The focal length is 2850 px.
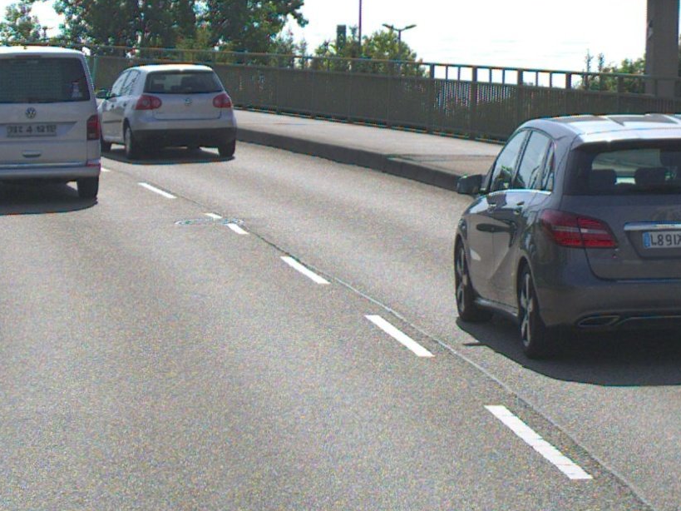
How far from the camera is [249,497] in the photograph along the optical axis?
1214cm

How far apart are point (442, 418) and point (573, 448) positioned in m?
1.37

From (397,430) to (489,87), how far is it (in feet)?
109

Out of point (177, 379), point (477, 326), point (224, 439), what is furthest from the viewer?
point (477, 326)

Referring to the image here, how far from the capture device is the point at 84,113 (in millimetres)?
35061

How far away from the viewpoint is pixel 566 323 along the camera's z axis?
682 inches

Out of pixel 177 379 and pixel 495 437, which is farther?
pixel 177 379

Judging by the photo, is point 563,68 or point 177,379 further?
point 563,68

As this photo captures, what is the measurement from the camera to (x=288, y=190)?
37.4 m

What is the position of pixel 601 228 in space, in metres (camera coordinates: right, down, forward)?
(1.58, -0.16, 17.24)

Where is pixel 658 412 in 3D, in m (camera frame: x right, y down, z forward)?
(1.74, 0.85, 15.62)

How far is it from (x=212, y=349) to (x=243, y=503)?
7318 millimetres

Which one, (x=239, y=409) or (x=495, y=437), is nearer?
(x=495, y=437)

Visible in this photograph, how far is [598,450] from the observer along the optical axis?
13972 mm

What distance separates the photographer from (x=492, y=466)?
1331 cm

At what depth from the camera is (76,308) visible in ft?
74.0

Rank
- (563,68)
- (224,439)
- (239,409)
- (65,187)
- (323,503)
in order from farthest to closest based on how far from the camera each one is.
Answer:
1. (563,68)
2. (65,187)
3. (239,409)
4. (224,439)
5. (323,503)

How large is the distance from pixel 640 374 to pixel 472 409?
83.6 inches

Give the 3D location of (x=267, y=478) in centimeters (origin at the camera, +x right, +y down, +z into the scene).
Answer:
(-33, 99, 1280)

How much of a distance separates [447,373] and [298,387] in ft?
3.75

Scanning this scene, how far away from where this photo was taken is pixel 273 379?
56.4ft

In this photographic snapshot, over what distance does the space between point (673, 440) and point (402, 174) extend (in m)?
25.8

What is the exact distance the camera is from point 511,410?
613 inches
